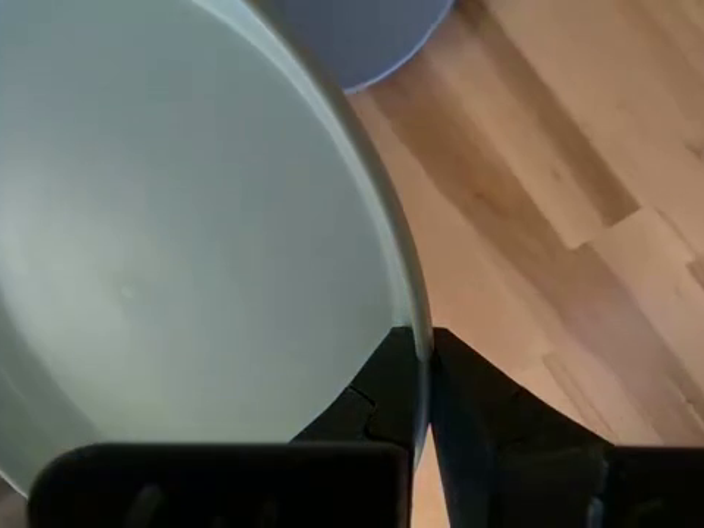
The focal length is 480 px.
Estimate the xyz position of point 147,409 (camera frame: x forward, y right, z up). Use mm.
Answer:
(167, -70, -50)

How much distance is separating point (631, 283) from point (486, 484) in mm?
249

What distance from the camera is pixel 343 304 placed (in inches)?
4.42

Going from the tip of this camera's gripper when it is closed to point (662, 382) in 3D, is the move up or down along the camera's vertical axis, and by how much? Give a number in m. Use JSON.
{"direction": "down", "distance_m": 0.050}

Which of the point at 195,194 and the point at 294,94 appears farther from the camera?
the point at 195,194

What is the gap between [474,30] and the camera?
0.905 feet

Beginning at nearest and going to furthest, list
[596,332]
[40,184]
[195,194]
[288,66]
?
[288,66] → [195,194] → [40,184] → [596,332]

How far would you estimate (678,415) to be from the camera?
26.8 cm

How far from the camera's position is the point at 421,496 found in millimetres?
364

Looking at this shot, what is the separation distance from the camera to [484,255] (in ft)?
0.990

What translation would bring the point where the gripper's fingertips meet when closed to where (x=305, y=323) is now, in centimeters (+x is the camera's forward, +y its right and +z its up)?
(1.3, -2.9, 0.5)

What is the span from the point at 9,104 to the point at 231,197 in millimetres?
73

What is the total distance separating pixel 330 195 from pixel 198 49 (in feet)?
0.141

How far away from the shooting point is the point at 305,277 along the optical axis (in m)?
0.116

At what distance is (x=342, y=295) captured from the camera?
112 millimetres

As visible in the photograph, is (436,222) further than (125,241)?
Yes

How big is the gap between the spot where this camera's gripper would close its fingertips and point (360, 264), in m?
0.025

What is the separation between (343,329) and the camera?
0.115m

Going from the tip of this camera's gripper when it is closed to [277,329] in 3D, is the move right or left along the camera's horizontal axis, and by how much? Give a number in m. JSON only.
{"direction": "left", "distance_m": 0.037}

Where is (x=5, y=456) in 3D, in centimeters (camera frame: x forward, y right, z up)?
(17.2, -12.1, -6.7)

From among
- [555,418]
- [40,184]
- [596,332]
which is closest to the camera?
[555,418]

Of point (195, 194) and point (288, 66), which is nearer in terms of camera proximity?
point (288, 66)

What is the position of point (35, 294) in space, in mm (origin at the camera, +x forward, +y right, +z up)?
(167, -107, -10)

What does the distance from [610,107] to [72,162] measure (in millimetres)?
255

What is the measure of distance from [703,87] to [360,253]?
0.236 meters

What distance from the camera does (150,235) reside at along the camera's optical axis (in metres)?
0.140

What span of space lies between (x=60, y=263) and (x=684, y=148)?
28.9 cm
